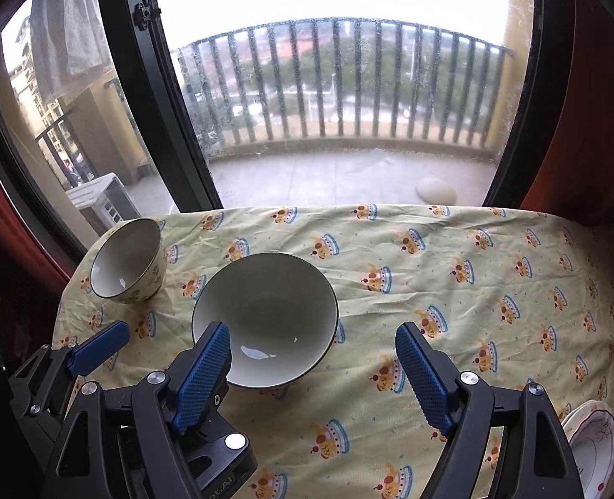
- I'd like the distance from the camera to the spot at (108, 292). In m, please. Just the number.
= 0.261
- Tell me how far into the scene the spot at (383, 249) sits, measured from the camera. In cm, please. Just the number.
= 32.3
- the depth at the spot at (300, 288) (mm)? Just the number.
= 238
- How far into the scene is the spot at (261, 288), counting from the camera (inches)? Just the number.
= 9.8
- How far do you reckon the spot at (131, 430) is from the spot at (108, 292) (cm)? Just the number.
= 28.1
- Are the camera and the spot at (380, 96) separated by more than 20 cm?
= Yes
